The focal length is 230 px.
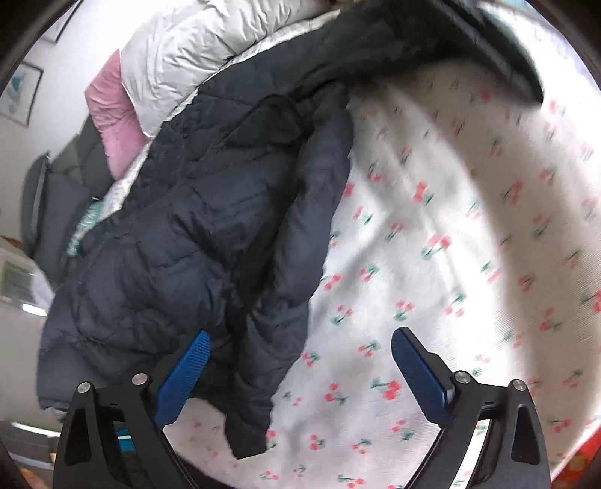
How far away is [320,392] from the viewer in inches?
5.41

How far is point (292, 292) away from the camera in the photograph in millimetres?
116

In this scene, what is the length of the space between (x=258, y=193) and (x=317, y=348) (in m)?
0.118

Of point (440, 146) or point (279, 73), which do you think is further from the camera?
point (279, 73)

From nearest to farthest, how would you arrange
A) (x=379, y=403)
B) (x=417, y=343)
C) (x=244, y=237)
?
(x=417, y=343), (x=379, y=403), (x=244, y=237)

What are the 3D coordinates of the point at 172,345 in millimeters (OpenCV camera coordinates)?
(-101, 67, 152)

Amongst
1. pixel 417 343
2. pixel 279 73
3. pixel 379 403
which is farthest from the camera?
pixel 279 73

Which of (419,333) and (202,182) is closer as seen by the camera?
(419,333)

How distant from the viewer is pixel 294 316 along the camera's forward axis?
12.1 cm

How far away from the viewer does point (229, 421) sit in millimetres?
110

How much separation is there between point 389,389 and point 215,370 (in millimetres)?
137

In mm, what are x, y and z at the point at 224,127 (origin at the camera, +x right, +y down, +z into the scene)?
(-113, -195, 289)

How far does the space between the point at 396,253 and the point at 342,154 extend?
70 millimetres

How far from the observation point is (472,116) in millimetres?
115

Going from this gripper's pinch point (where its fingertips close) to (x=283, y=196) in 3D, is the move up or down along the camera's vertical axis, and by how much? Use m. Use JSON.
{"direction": "up", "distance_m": 0.082}

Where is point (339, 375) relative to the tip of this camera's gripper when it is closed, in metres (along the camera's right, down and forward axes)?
(0.023, 0.037, 0.003)

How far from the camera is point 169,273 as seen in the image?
0.510ft

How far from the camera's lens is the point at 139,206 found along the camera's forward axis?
1.447 ft

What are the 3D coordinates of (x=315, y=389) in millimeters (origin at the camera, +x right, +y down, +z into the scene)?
(10, 89, 141)

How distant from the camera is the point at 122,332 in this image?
0.133 meters

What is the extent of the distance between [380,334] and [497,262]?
84 mm

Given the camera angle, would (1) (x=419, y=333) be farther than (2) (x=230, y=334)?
No

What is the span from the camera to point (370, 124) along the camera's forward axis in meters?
0.162

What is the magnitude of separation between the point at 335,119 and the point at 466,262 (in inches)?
5.05

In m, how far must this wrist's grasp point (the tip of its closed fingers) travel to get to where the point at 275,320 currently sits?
0.020

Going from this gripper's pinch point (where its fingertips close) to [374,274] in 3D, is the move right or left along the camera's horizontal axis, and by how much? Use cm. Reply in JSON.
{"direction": "right", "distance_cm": 4.4}
